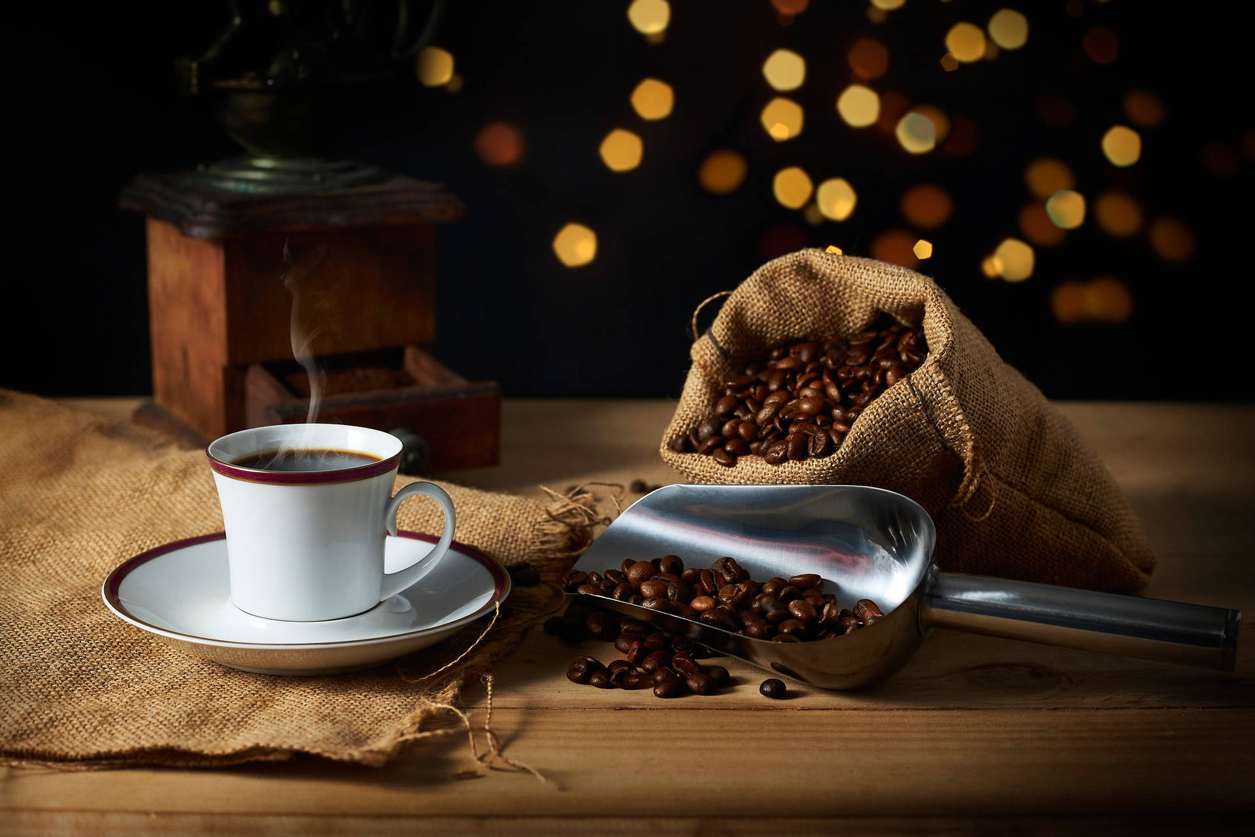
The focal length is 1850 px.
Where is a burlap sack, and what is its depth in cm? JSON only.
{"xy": [927, 427], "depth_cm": 71.6}
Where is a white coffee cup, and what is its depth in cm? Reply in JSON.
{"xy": [314, 522], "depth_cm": 64.2}
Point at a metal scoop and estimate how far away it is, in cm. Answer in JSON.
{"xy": [886, 576], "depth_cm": 70.6}
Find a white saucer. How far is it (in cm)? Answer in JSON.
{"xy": [308, 649], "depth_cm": 62.8}
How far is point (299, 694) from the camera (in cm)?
63.9
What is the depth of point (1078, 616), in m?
0.629
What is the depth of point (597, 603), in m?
0.698
